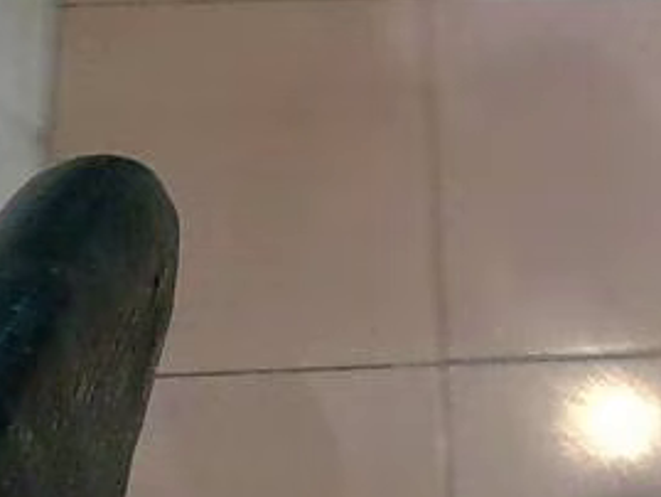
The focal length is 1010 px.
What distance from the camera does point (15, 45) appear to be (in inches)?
28.23

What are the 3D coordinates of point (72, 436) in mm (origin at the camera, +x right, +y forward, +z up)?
(-18, 75, -13)

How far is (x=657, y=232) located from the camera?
713 mm

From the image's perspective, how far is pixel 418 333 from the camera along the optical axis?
0.714m

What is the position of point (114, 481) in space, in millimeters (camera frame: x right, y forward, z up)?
(-18, 88, -19)

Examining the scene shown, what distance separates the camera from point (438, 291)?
2.361 ft

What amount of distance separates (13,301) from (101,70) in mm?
748

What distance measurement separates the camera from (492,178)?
73.8 cm

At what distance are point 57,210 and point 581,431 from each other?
0.650 metres

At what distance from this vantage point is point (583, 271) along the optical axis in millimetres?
712

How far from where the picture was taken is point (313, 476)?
0.698 m

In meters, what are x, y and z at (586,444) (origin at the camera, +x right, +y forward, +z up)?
(0.176, 0.689, -0.135)

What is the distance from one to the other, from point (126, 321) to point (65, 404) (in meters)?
0.013

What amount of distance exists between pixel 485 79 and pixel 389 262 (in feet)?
0.535

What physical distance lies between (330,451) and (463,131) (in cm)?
25.2

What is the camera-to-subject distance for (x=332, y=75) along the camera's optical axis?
781 mm

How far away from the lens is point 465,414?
2.295 ft

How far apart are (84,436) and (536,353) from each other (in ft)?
2.124
